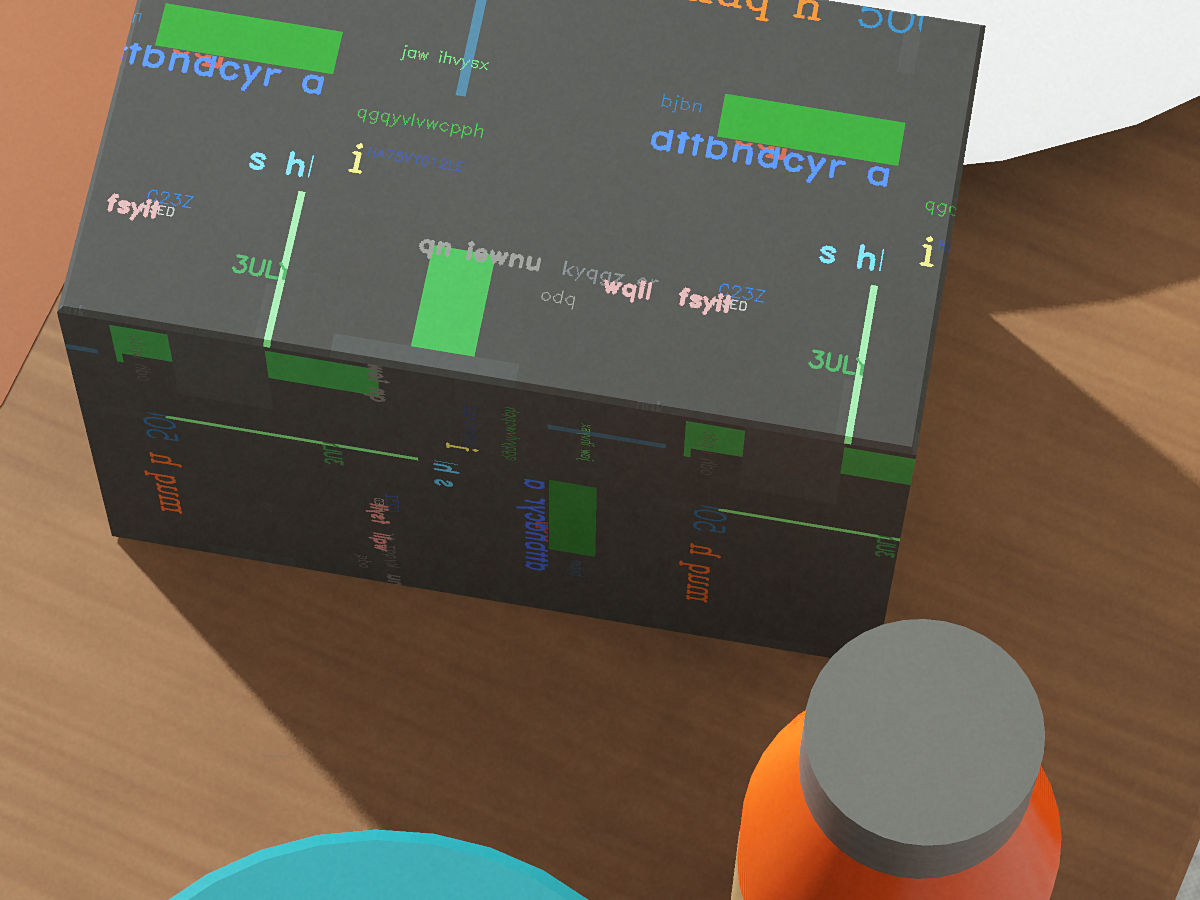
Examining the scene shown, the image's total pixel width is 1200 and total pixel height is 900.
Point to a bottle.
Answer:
(905,779)

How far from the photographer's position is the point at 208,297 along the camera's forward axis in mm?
599

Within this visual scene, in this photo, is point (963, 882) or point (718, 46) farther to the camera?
point (718, 46)

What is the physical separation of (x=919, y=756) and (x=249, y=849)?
0.16 metres

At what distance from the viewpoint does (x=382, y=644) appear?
66.7 cm

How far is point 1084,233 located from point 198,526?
0.15 metres

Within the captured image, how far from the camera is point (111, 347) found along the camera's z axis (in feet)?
1.99

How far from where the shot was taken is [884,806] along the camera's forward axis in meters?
0.52

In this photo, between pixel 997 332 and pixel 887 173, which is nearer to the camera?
pixel 887 173

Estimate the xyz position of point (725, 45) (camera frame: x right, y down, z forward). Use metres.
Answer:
(0.018, -0.059, 0.617)

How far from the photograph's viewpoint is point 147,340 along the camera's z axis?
60.2 cm

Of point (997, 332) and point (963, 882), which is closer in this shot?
point (963, 882)

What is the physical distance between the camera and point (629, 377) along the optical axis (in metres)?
0.59

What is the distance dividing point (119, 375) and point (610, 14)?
0.09 meters

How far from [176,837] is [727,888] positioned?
8.5 centimetres

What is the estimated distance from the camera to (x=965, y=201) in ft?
2.30

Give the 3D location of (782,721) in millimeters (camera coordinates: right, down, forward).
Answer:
(29, 43, 662)

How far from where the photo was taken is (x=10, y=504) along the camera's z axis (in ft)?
2.22
